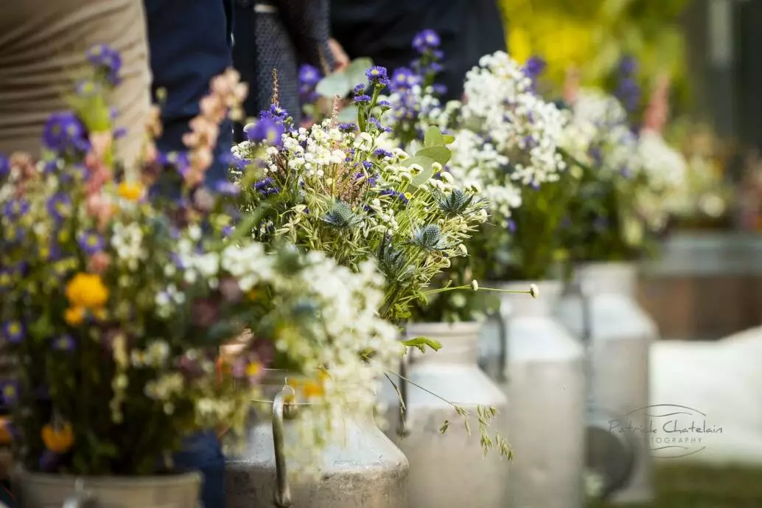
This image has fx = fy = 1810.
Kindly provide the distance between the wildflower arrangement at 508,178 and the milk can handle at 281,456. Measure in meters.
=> Approx. 0.79 m.
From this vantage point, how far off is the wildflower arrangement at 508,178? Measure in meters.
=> Approx. 2.77 m.
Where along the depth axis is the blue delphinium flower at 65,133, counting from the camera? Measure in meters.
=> Approx. 1.92 m.
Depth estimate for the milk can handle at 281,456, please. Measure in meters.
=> Approx. 2.14 m.
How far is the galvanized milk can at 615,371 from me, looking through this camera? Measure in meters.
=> Approx. 3.53 m.
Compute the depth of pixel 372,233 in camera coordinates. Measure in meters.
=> Approx. 2.31 m.
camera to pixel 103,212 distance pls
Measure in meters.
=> Approx. 1.89 m.
